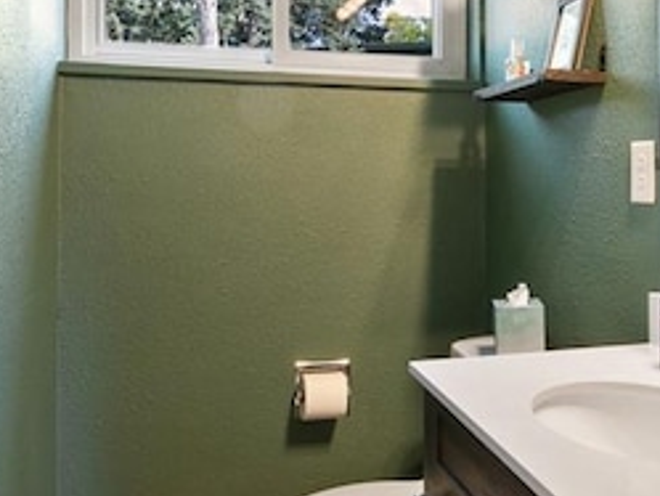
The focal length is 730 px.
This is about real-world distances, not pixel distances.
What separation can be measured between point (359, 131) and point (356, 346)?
25.5 inches

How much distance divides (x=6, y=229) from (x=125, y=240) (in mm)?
639

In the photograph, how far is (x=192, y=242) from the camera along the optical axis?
218 centimetres

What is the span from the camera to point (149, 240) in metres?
2.16

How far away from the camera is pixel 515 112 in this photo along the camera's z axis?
202 cm

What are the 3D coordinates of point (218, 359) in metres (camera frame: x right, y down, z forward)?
(-0.30, 0.30, 2.21)

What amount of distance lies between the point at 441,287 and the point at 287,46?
34.8 inches

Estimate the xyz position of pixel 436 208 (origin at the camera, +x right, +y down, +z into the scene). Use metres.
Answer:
(0.34, -0.13, 2.26)

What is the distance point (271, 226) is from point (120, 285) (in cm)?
43

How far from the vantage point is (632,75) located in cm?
143

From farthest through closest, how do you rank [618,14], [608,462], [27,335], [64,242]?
[64,242] > [27,335] > [618,14] > [608,462]

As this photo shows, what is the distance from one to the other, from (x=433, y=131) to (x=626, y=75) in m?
0.84

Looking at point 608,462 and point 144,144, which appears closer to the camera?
point 608,462

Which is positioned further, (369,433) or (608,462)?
(369,433)

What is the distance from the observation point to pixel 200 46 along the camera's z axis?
2.24 meters

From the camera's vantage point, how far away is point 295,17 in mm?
2243

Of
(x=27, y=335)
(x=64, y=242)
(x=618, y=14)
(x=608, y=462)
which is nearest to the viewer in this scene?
(x=608, y=462)

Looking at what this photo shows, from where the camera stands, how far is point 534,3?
6.07 ft

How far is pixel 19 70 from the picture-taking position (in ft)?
5.35

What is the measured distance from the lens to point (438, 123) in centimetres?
223

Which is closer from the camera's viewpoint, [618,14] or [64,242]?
[618,14]

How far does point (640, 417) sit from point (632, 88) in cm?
68

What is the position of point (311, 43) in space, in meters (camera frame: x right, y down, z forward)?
(-0.05, -0.64, 2.25)
